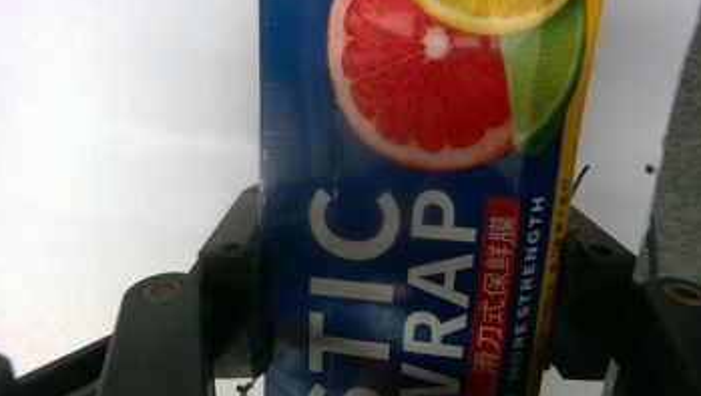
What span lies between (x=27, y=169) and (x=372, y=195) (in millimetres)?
132

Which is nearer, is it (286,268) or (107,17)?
(286,268)

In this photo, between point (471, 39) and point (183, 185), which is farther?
point (183, 185)

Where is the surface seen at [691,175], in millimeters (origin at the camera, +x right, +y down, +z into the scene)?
(551, -36, 699)

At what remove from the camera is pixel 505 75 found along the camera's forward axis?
6.1 cm

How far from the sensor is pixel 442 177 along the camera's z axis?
65 mm

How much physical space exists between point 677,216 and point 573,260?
817mm

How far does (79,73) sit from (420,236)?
0.122 metres

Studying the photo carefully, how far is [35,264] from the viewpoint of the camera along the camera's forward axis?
149 millimetres

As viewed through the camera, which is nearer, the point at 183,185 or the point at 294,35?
the point at 294,35

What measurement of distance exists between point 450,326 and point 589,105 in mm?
87

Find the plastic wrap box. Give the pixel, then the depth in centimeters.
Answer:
(408, 202), 6.7 centimeters

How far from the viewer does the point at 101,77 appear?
13.2 centimetres

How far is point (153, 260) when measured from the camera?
0.145 m

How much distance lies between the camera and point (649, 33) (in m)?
0.117

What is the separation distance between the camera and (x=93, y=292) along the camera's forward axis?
150 mm

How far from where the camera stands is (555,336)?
3.00 inches

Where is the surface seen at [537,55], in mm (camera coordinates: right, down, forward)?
(26, -20, 60)
